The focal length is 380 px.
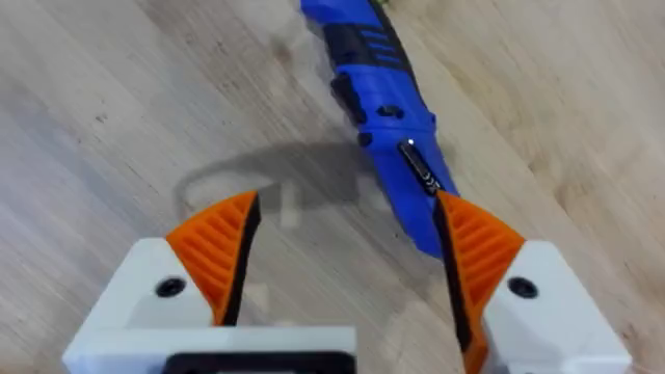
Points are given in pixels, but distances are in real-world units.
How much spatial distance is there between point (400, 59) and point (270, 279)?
0.18 m

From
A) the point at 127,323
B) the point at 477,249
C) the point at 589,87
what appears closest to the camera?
the point at 127,323

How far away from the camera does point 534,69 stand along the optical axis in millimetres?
296

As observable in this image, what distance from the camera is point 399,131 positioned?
239 millimetres

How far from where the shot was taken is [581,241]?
0.32 m

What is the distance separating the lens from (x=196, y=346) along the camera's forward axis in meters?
0.09

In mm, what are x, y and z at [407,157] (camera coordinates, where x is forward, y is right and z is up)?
(242, 45, 15)

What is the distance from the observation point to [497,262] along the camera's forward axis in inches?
5.17

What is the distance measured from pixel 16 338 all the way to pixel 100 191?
0.396 ft

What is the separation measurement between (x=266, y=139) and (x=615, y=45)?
0.29m

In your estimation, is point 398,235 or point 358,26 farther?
point 398,235

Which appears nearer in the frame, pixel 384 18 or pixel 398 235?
pixel 384 18

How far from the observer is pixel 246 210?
0.533ft

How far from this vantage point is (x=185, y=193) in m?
0.27

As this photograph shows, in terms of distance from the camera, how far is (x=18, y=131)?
254 mm

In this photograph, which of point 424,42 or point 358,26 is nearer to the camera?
point 358,26

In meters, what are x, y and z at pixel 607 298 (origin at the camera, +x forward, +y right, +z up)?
(0.327, 0.233, -0.101)

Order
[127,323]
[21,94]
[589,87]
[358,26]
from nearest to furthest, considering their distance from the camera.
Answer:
[127,323], [358,26], [21,94], [589,87]

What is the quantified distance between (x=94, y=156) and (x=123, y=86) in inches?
2.05

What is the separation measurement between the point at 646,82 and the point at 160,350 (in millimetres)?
387

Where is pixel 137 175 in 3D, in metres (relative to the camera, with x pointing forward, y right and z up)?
(0.267, -0.140, 0.005)

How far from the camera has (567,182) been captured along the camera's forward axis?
1.018ft

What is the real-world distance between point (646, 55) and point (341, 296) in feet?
1.03
